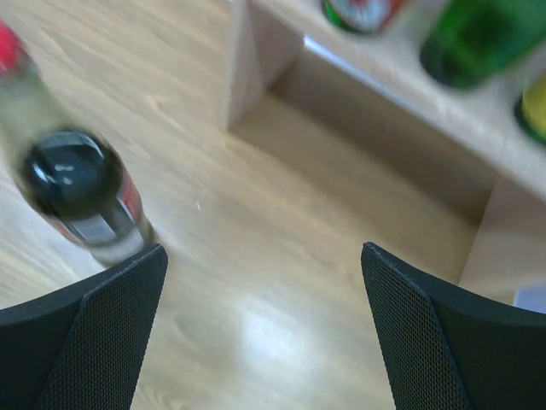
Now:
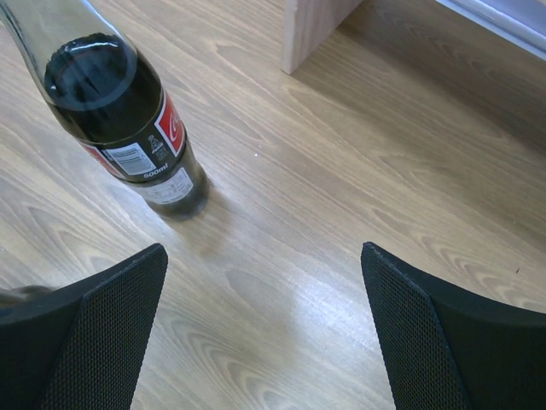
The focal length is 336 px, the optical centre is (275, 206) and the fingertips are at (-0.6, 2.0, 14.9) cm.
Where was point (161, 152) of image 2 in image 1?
[120, 220]
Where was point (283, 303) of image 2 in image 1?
[230, 342]
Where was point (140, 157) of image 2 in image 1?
[101, 226]
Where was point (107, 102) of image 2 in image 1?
[78, 186]
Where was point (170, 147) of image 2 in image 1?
[128, 214]
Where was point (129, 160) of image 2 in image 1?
[90, 229]
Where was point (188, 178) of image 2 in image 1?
[138, 234]
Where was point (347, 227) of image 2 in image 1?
[283, 267]
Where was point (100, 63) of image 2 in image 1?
[73, 155]
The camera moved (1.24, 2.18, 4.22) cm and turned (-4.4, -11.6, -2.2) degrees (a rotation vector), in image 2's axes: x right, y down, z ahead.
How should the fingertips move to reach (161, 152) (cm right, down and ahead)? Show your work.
In image 1: (120, 220)
Lens distortion: small
Corrected for the turn = (120, 220) rotated by (4.4, 11.6, 2.2) degrees = (196, 190)
Shift in y = 190 − 152 = 38 px
Pixels from centre = 190 − 206 = -16 px
Depth = (focal length × move down − pixels from centre × move ahead) ÷ shift = (336 × 2.18 − (-16) × 4.22) ÷ 38 = (732.48 − (-67.52)) ÷ 38 = 800 ÷ 38 = 21.1 cm
Right of the camera = (x − centre x) × depth ÷ focal length = (161 − 275) × 21.1 ÷ 336 = -7.2 cm
Down from the camera = (y − centre y) × depth ÷ focal length = (152 − 206) × 21.1 ÷ 336 = -3.4 cm
Offset = (right, down, depth) − fingertips = (-7.2, -3.4, 21.1) − (-0.6, 2.0, 14.9) = (-6.6, -5.4, 6.2) cm
Between the fingers? no
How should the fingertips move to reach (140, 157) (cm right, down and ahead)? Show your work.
In image 1: (101, 226)
Lens distortion: small
Corrected for the turn = (101, 226) rotated by (4.4, 11.6, 2.2) degrees = (180, 195)
Shift in x = 180 − 140 = 40 px
Pixels from centre = 180 − 275 = -95 px
Depth = (focal length × move right − pixels from centre × move ahead) ÷ shift = (336 × 1.24 − (-95) × 4.22) ÷ 40 = (416.64 − (-400.9)) ÷ 40 = 817.54 ÷ 40 = 20.4 cm
Right of the camera = (x − centre x) × depth ÷ focal length = (140 − 275) × 20.4 ÷ 336 = -8.2 cm
Down from the camera = (y − centre y) × depth ÷ focal length = (157 − 206) × 20.4 ÷ 336 = -3.0 cm
Offset = (right, down, depth) − fingertips = (-8.2, -3.0, 20.4) − (-0.6, 2.0, 14.9) = (-7.6, -5.0, 5.5) cm
Between the fingers? no
